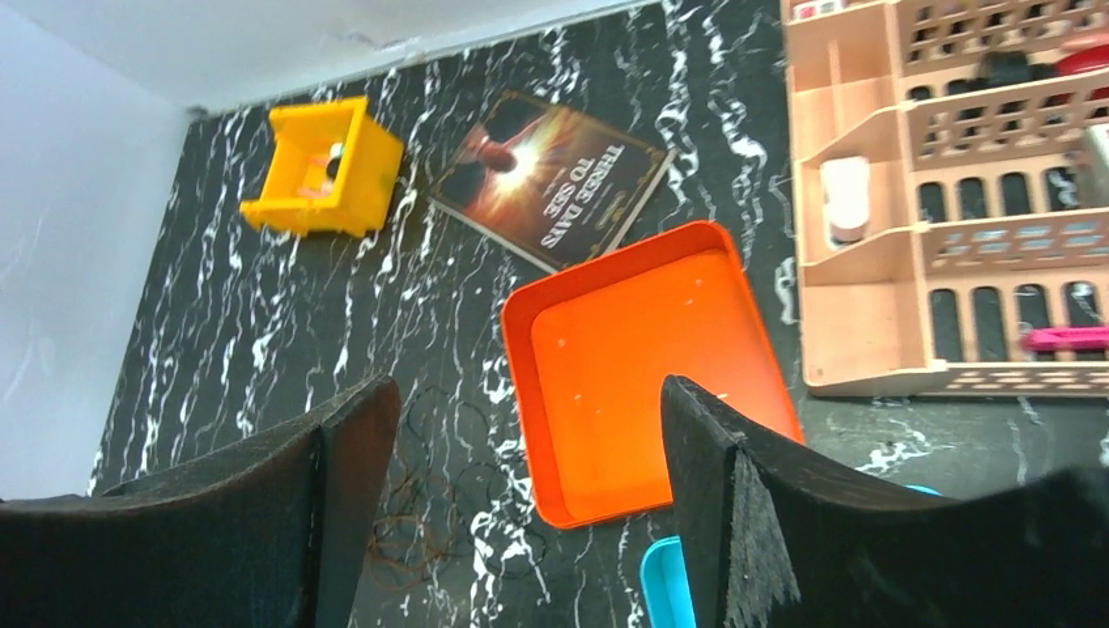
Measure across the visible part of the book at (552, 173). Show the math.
Physical size ≈ 14.7 cm
Endpoints: (510, 245), (588, 114)
Size in pixels = √((588 − 510)² + (245 − 114)²) = 152 px
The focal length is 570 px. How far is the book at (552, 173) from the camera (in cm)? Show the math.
Depth = focal length × physical size ÷ size in pixels = 570 × 14.7 ÷ 152 = 55.1 cm
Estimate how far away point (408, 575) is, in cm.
48.9
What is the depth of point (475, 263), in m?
0.548
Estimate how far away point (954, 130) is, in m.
0.355
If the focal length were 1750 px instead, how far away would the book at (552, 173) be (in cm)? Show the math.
Depth = focal length × physical size ÷ size in pixels = 1750 × 14.7 ÷ 152 = 169.2 cm
